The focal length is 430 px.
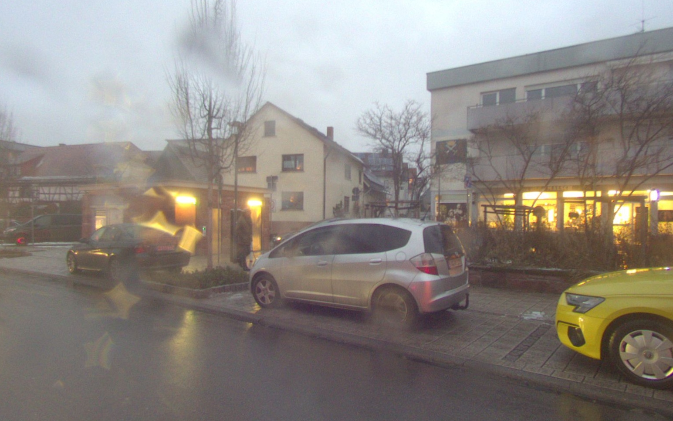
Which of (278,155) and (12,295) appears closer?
(12,295)

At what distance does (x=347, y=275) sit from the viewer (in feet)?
20.8

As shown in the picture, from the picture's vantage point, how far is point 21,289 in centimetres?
955

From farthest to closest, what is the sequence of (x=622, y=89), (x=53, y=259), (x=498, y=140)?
(x=498, y=140) > (x=53, y=259) > (x=622, y=89)

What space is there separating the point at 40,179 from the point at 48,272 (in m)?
45.0

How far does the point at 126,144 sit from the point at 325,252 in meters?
51.0

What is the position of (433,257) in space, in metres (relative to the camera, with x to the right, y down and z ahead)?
(1.28, 0.60, 5.85)

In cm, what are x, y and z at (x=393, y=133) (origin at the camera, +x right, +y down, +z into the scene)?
(148, -195, 1140)

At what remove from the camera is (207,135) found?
959 centimetres

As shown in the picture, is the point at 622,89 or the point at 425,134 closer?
the point at 622,89

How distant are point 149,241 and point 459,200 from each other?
1994 centimetres

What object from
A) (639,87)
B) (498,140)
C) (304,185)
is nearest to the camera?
(639,87)

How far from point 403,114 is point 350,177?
1019 inches

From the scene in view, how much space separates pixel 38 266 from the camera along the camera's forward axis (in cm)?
1442

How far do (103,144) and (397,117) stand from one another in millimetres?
61928

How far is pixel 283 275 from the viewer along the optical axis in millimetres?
7114

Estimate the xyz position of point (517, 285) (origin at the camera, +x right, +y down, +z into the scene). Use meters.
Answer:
(3.62, 1.45, 8.88)

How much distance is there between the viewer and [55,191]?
48235 mm

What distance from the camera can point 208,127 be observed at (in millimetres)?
9710

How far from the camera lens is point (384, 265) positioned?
6.01m

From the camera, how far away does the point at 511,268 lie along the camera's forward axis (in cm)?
895

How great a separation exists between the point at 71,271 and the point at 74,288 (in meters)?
2.75

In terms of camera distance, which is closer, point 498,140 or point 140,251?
point 140,251
